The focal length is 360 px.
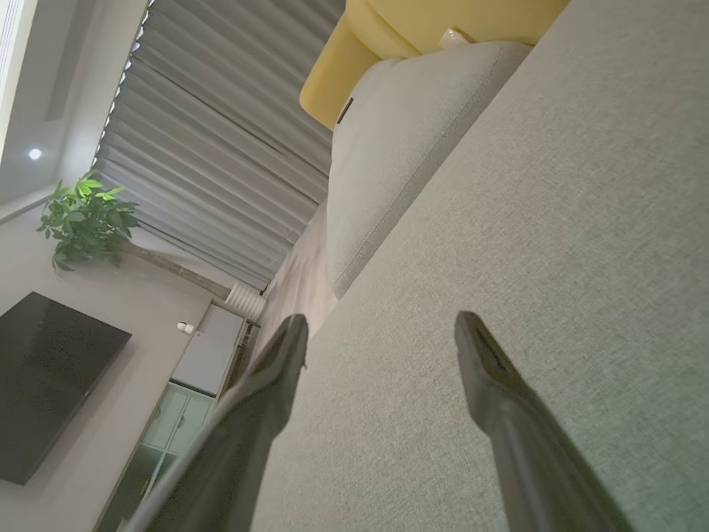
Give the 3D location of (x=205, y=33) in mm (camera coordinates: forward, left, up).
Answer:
(3364, 1297, 2028)

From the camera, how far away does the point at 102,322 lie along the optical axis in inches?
111.72

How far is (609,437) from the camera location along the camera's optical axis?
127 millimetres

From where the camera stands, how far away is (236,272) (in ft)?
14.575

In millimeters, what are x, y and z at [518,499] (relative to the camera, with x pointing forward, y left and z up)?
(58, -29, -41)

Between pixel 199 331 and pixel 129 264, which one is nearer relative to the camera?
pixel 199 331

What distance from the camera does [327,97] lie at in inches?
109.78

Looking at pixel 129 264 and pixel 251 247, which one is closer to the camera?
pixel 129 264

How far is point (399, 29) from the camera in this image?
1.410 meters

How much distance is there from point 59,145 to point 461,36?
157.60 inches

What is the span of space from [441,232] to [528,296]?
12.9cm

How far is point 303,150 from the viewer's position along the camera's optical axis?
3.847m

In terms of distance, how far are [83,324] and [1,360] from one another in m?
0.559

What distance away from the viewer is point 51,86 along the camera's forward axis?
10.092ft

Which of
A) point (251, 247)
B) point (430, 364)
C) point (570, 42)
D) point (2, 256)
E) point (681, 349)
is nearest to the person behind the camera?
point (681, 349)

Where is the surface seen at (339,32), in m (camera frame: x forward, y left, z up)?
(2.598, 0.100, 1.594)

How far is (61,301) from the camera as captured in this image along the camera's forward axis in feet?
9.380

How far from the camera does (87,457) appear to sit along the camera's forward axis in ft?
7.026

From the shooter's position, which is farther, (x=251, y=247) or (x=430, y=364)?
(x=251, y=247)

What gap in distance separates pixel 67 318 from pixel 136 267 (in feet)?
3.241

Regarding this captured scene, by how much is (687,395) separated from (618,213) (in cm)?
9.2

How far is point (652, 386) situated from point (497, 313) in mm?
88

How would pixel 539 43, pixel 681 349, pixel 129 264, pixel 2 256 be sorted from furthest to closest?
pixel 129 264 > pixel 2 256 > pixel 539 43 > pixel 681 349
